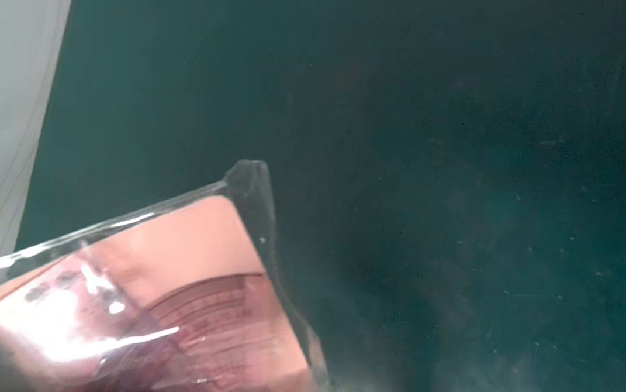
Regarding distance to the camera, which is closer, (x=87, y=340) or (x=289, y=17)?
(x=87, y=340)

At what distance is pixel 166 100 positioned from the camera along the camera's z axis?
0.337m

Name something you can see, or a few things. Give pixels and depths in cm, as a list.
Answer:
- pouch [166, 305]: 10.6 cm

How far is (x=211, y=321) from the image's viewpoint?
0.363 ft

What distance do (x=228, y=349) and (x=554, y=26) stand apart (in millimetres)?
193

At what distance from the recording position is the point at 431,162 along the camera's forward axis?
0.218 metres

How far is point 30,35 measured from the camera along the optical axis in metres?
0.426

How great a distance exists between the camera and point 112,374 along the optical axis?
0.338ft

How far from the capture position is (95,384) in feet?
0.334

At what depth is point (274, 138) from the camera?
0.270 meters

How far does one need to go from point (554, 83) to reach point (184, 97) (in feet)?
0.819

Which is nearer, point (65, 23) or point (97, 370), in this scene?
point (97, 370)

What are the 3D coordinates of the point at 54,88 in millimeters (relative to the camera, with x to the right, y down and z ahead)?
(-332, -129, 460)

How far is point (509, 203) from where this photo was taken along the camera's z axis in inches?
7.83

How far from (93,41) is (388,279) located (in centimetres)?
40.7

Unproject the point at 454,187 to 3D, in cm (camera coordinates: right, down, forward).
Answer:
(6.8, -0.3, 21.1)

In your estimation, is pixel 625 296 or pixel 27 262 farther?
pixel 625 296

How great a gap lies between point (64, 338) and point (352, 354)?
0.532 ft
